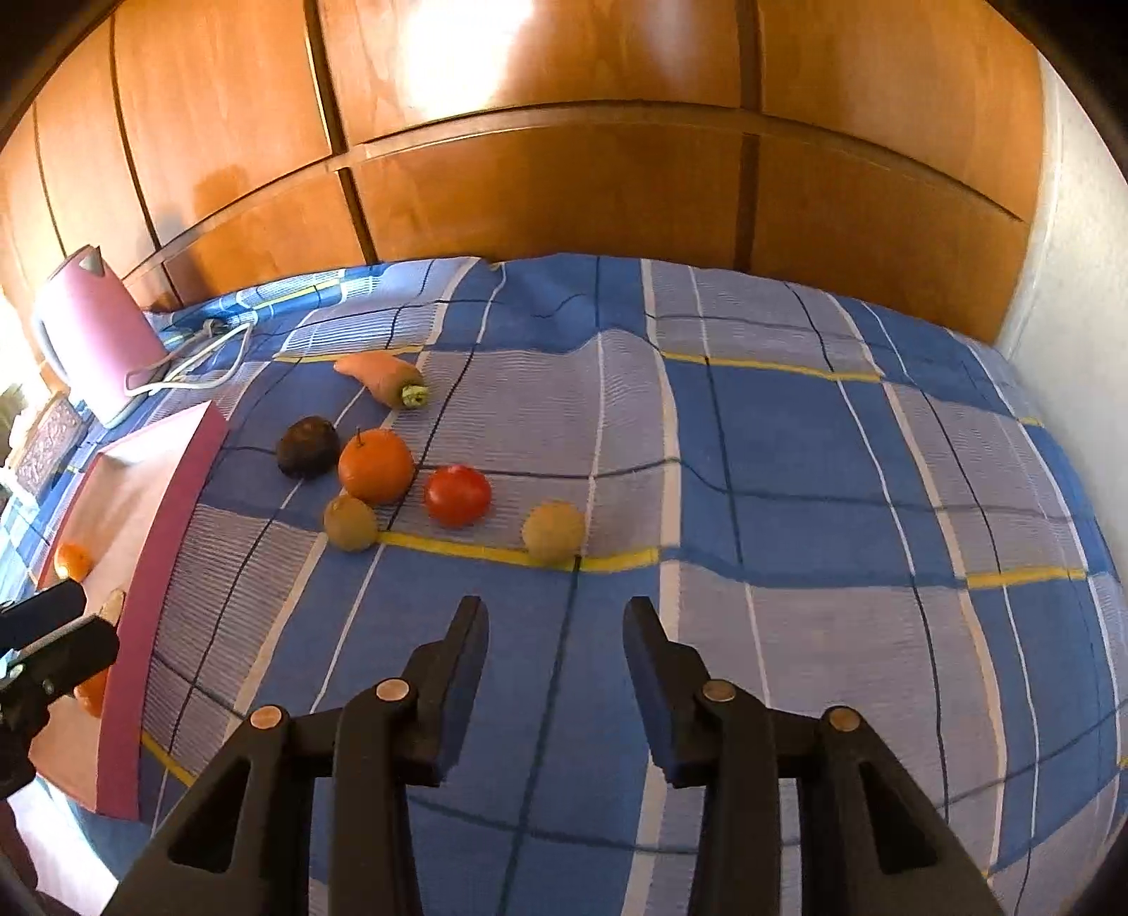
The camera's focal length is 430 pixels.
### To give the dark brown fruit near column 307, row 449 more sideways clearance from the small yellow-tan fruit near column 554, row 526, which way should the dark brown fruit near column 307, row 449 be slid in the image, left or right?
left

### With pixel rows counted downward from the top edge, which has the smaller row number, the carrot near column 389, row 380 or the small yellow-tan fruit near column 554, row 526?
the carrot

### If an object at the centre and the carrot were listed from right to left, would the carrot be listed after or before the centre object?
after

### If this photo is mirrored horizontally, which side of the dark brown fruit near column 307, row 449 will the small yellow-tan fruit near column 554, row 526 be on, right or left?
left

